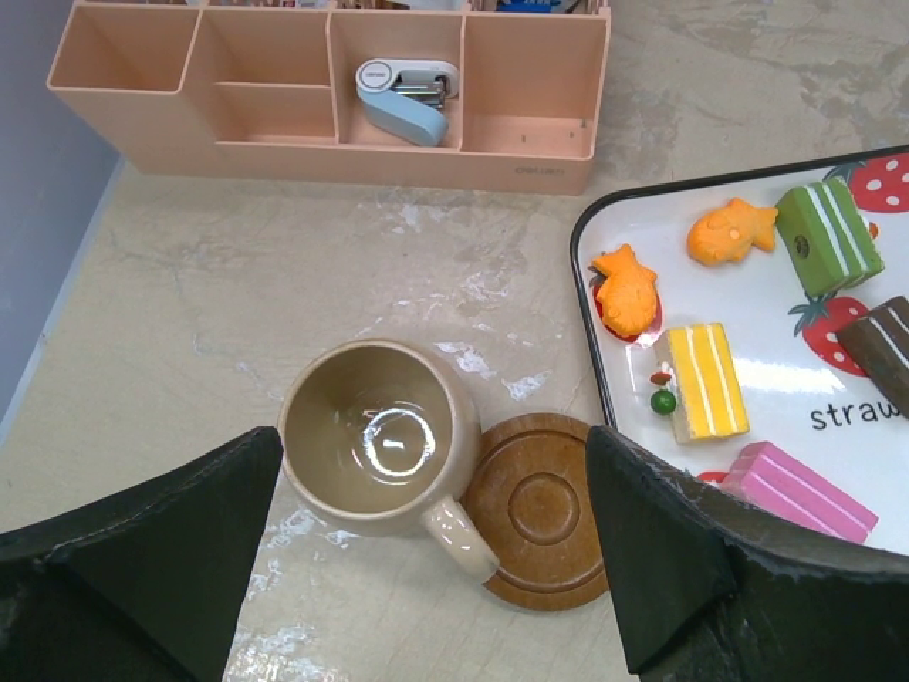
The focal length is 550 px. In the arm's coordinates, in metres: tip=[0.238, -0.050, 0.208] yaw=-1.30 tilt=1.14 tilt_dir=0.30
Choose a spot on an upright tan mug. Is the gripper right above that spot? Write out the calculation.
Upright tan mug: pixel (377, 442)
Where the gripper would land: (458, 474)
Error right in the picture ≈ -0.053 m
Error up in the picture ≈ 0.024 m
Picture right, in the arm's axes = (cos(yaw), sin(yaw)) = (cos(-1.30), sin(-1.30)) = (0.267, -0.964)
Picture up, in the arm's axes = (-sin(yaw), cos(yaw)) = (0.964, 0.267)
Move = error right · picture right + error up · picture up = -0.053 · (0.267, -0.964) + 0.024 · (0.964, 0.267) = (0.009, 0.057) m
Goal = tip + move = (0.238, -0.050) + (0.009, 0.057) = (0.247, 0.007) m
Distance to move = √(0.009² + 0.057²) = 0.058 m
Lined up (within 0.02 m)? 0.058 ≥ 0.02, so no
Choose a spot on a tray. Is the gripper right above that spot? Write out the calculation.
Tray: pixel (774, 375)
Where the gripper would land: (458, 474)
Error right in the picture ≈ 0.188 m
Error up in the picture ≈ 0.062 m
Picture right, in the arm's axes = (cos(yaw), sin(yaw)) = (cos(-1.30), sin(-1.30)) = (0.267, -0.964)
Picture up, in the arm's axes = (-sin(yaw), cos(yaw)) = (0.964, 0.267)
Move = error right · picture right + error up · picture up = 0.188 · (0.267, -0.964) + 0.062 · (0.964, 0.267) = (0.110, -0.165) m
Goal = tip + move = (0.238, -0.050) + (0.110, -0.165) = (0.348, -0.215) m
Distance to move = √(0.110² + (-0.165)²) = 0.198 m
Lined up (within 0.02 m)? 0.198 ≥ 0.02, so no
